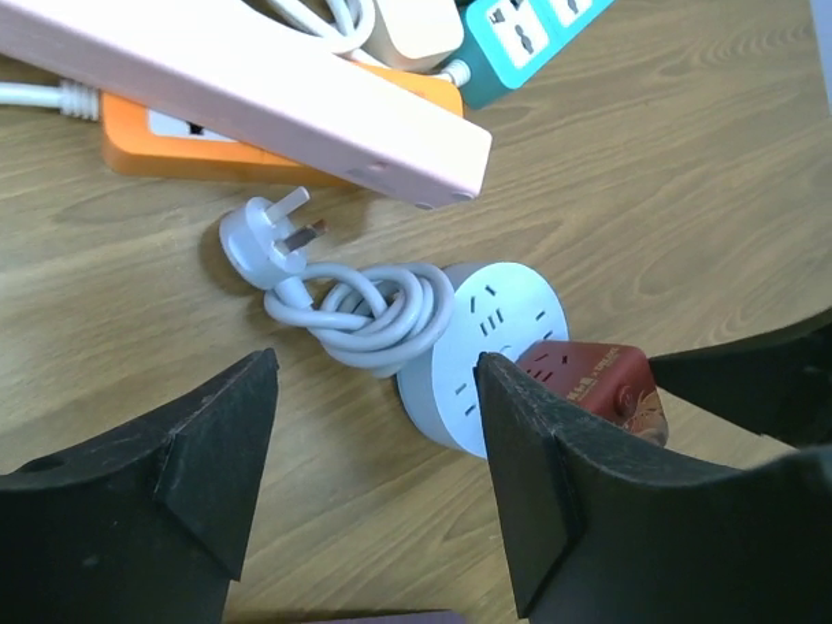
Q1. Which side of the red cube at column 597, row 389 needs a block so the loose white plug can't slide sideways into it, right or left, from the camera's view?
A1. left

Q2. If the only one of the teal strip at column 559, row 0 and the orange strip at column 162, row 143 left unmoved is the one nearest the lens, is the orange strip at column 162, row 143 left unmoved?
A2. yes

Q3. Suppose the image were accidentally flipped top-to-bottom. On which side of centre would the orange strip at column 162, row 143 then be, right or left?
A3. left

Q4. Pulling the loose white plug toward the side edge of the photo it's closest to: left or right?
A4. left

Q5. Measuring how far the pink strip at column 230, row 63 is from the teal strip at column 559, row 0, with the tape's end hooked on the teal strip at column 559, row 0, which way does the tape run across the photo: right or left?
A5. left

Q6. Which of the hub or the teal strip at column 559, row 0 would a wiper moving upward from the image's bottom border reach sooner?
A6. the hub

